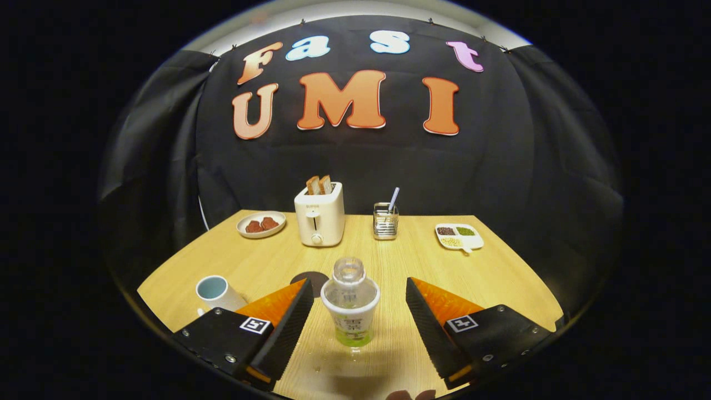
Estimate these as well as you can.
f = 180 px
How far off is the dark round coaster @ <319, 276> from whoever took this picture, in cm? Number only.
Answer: 38.9
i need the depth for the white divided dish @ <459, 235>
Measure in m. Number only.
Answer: 0.532
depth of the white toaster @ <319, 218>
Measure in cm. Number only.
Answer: 49.1
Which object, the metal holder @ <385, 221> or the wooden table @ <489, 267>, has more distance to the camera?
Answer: metal holder
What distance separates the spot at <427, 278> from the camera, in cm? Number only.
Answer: 38.0
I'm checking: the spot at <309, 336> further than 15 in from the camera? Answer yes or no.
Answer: No
